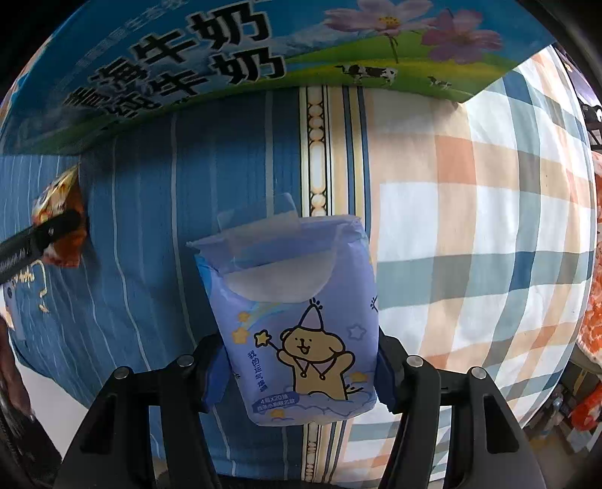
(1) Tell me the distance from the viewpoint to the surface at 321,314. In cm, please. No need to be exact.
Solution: Close to 8 centimetres.
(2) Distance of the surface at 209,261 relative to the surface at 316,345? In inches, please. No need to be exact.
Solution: That's roughly 2 inches.
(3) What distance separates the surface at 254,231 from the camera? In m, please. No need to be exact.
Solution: Somewhere near 0.08 metres.
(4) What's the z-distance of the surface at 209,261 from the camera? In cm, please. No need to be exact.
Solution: It's roughly 8 centimetres from the lens.
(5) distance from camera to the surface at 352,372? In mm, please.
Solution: It's about 86 millimetres away.
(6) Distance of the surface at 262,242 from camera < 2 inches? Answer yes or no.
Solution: no
